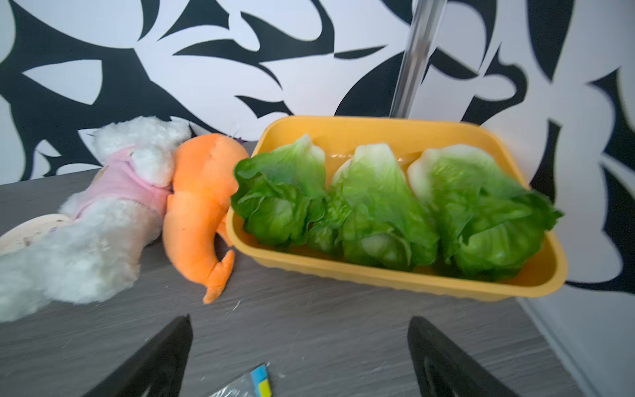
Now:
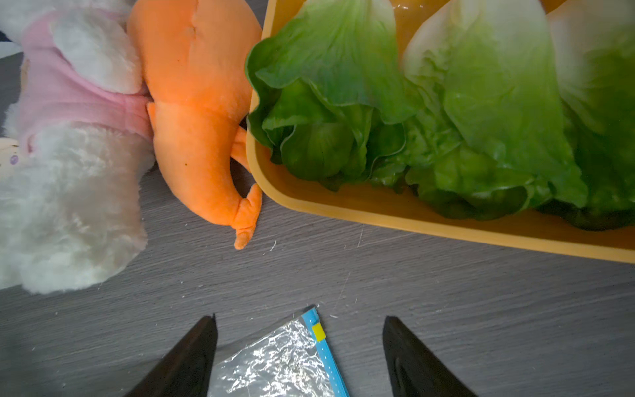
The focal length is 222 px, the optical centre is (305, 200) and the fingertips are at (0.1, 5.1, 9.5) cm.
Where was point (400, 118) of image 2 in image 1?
[315, 196]
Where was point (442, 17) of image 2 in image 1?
[350, 159]
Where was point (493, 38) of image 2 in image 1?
[374, 166]
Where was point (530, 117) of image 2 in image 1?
[386, 197]
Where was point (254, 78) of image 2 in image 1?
[236, 175]
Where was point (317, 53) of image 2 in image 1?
[271, 164]
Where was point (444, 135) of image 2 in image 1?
[344, 208]
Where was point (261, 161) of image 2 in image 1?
[235, 227]
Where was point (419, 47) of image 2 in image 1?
[339, 172]
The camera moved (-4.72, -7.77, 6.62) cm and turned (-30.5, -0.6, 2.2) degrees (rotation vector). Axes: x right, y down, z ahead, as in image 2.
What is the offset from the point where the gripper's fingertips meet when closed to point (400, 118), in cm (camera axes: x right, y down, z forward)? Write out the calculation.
In image 1: (315, 196)
Lens distortion: small
Corrected for the turn = (315, 196) rotated by (30.5, 0.6, -2.2) degrees = (317, 63)
Shift in x = 317 - 400 = -83 px
Pixels from centre = 317 - 305 = 12 px
Depth = (focal length * move right - pixels from centre * move ahead) / shift = (222 * (-4.72) - 12 * 6.62) / (-83) = (-1047.84 - 79.44) / (-83) = -1127.28 / (-83) = 13.6 cm
Right of the camera ≈ 5.8 cm
Down from the camera ≈ -4.7 cm
From the fingertips = (right, down, depth) - fingertips = (5.8, -4.7, 13.6) - (0.1, 5.1, 9.5) = (5.7, -9.8, 4.1) cm
Between the fingers? no
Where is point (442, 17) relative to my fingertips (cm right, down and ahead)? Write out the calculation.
In image 1: (350, 159)
Lens distortion: small
Corrected for the turn = (350, 159) rotated by (30.5, 0.6, -2.2) degrees = (362, 4)
Shift in x = 362 - 442 = -80 px
Pixels from centre = 362 - 305 = 57 px
Depth = (focal length * move right - pixels from centre * move ahead) / shift = (222 * (-4.72) - 57 * 6.62) / (-80) = (-1047.84 - 377.34) / (-80) = -1425.18 / (-80) = 17.8 cm
Right of the camera ≈ 10.9 cm
Down from the camera ≈ -13.7 cm
From the fingertips = (right, down, depth) - fingertips = (10.9, -13.7, 17.8) - (0.1, 5.1, 9.5) = (10.8, -18.8, 8.3) cm
Between the fingers? no
